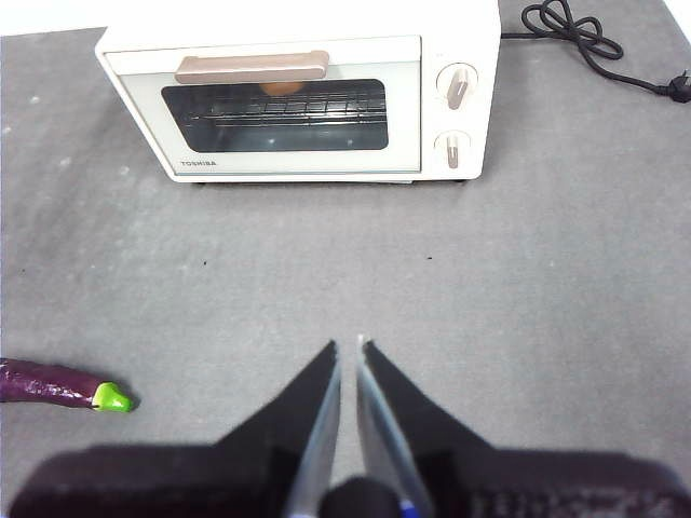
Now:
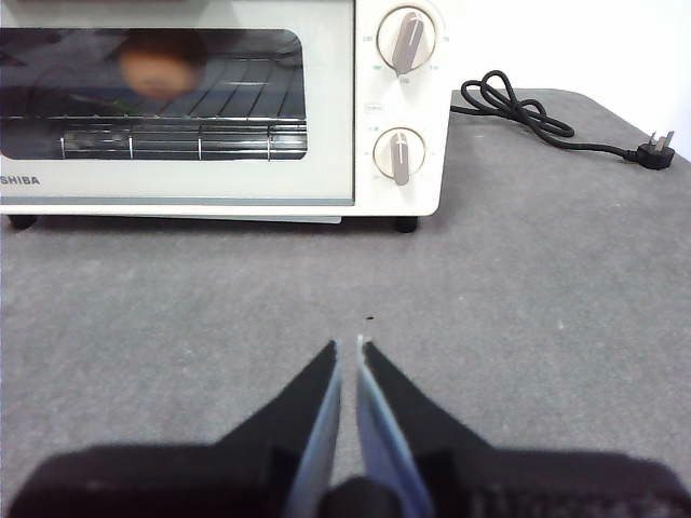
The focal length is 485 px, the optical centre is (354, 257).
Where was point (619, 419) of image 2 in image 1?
[568, 328]
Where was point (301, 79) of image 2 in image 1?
[385, 104]
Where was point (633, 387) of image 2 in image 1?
[584, 309]
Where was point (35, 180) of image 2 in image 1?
[213, 163]
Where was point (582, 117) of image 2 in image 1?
[639, 26]
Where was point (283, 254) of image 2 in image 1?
[373, 205]
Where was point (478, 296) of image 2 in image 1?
[502, 240]
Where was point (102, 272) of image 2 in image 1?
[262, 221]
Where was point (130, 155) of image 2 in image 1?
[272, 148]
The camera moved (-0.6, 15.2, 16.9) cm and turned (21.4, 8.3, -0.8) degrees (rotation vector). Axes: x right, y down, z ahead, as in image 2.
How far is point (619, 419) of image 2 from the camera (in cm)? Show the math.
Match in image 1: (568, 328)
Lens distortion: small
Corrected for the turn = (568, 328) rotated by (-21.4, -8.3, 0.8) degrees = (508, 527)
Parallax in x = 508 - 619 = -111 px
Pixels from centre = 508 - 354 = 154 px
Depth = (focal length × move right - pixels from centre × move ahead) / parallax = (485 × (-0.6) - 154 × 16.9) / (-111) = (-291 - 2602.6) / (-111) = -2893.6 / (-111) = 26.1 cm
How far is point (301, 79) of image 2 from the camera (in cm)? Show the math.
Match in image 1: (385, 104)
Lens distortion: small
Corrected for the turn = (385, 104) rotated by (-21.4, -8.3, 0.8) degrees = (315, 290)
Parallax in y = 290 - 79 = 211 px
Pixels from centre = 290 - 257 = 33 px
Depth = (focal length × move down - pixels from centre × move ahead) / parallax = (485 × 15.2 - 33 × 16.9) / 211 = (7372 - 557.7) / 211 = 6814.3 / 211 = 32.3 cm
